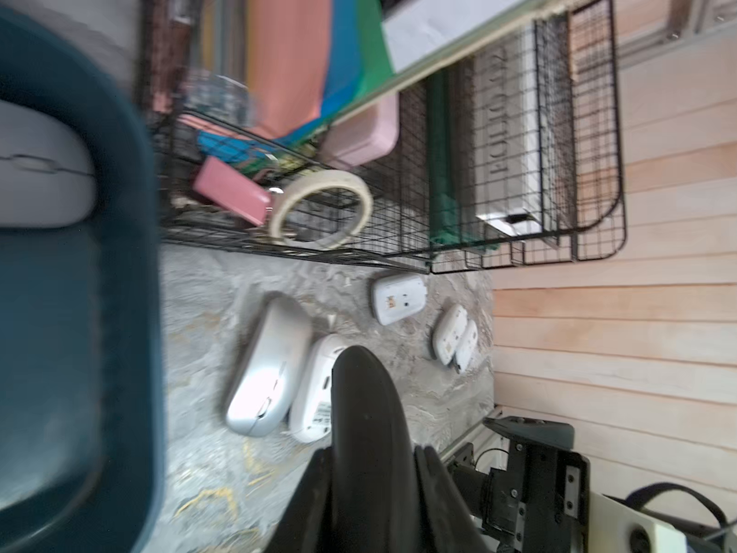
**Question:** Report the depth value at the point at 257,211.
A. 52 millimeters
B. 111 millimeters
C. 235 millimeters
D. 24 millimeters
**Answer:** C. 235 millimeters

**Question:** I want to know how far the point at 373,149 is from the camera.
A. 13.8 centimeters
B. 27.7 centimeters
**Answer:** B. 27.7 centimeters

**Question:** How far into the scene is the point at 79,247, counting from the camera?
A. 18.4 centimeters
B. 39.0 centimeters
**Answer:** A. 18.4 centimeters

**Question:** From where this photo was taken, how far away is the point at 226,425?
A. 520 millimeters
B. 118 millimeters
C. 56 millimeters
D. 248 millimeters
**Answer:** D. 248 millimeters

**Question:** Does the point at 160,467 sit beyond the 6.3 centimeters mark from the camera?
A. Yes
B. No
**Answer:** A. Yes

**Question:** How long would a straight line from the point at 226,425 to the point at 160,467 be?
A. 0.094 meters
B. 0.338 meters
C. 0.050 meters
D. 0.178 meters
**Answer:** A. 0.094 meters

